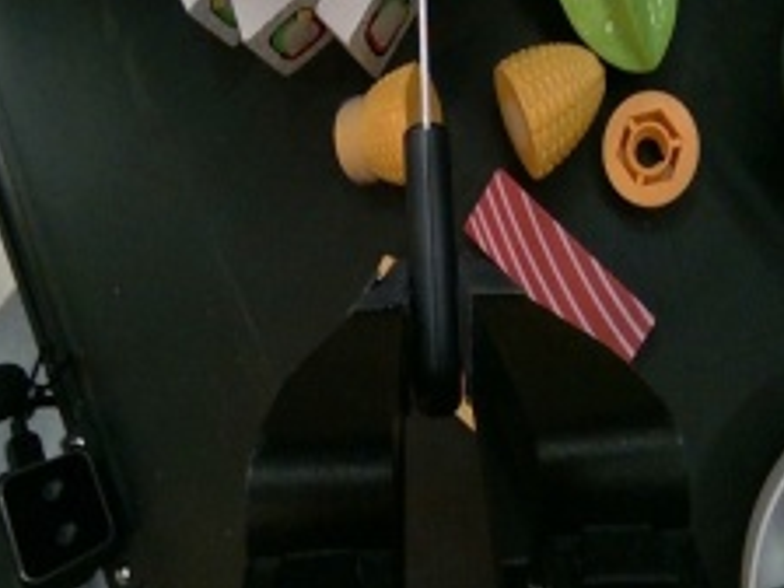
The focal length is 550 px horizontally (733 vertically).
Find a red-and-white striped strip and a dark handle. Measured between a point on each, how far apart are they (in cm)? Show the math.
Red-and-white striped strip: at (526, 239), depth ≈ 22.5 cm
Dark handle: at (432, 264), depth ≈ 12.2 cm
Difference in the image plane ≈ 4.4 cm
Depth difference = 22.5 − 12.2 = 10.3 cm
Total distance = √(difference in the image plane² + depth difference²) = √(4.4² + 10.3²) = 11.2 cm
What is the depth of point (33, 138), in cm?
34.2
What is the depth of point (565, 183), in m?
0.23
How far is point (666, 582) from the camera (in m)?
0.07
